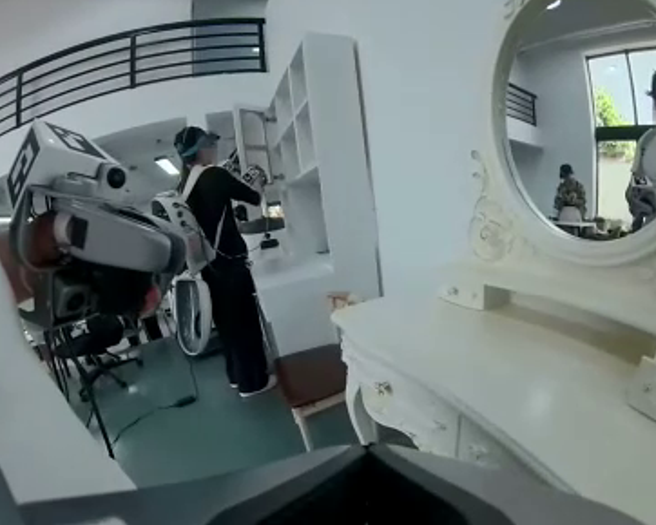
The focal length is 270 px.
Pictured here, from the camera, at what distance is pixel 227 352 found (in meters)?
1.608

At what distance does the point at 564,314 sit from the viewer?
0.493 metres

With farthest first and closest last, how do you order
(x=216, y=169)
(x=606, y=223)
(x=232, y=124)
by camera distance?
(x=232, y=124), (x=216, y=169), (x=606, y=223)

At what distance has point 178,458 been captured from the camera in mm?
1128

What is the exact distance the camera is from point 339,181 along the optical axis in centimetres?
127.1

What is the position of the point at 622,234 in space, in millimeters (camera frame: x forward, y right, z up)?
(375, 583, 92)

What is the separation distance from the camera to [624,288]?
0.356 metres

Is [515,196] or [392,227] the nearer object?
[515,196]

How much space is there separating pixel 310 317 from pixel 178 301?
32.79 inches

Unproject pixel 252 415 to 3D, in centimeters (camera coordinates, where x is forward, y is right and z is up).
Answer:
(141.5, -46.0, -85.8)

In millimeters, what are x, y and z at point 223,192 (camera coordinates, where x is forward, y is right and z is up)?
(1376, -519, 354)

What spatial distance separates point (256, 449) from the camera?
115.0 centimetres

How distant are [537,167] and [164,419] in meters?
2.170

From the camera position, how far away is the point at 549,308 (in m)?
0.530

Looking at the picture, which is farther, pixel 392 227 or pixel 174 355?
pixel 174 355

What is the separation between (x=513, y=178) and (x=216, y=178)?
1267mm

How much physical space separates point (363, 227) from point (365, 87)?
0.662m

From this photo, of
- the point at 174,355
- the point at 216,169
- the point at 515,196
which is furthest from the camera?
the point at 174,355

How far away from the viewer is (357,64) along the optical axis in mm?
1222

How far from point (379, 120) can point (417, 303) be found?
2.785ft

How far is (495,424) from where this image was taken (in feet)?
0.912

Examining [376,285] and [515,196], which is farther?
[376,285]

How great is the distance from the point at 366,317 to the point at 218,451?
3.750 feet
